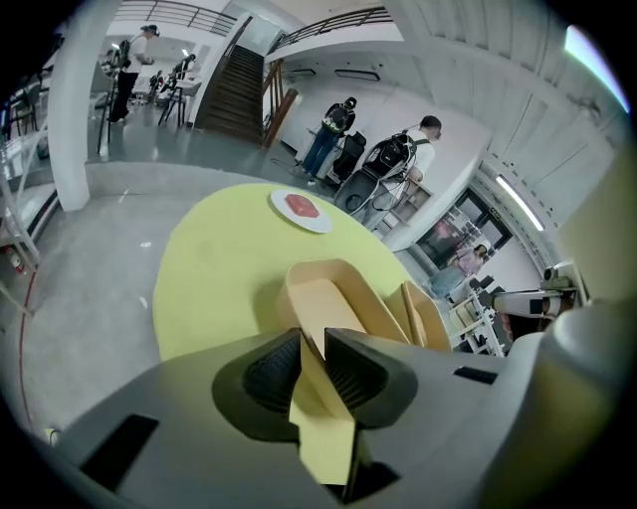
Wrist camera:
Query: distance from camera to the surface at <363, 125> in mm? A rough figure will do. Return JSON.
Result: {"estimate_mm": 2390}
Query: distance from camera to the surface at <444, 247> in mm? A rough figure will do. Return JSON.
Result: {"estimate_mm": 3656}
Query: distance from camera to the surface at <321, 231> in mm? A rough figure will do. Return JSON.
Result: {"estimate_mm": 302}
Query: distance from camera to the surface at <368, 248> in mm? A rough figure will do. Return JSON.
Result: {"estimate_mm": 414}
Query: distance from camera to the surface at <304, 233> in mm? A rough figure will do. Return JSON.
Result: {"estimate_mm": 274}
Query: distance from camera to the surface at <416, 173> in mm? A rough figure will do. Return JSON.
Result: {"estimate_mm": 1010}
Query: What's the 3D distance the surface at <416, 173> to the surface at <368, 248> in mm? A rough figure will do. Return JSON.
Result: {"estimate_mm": 1117}
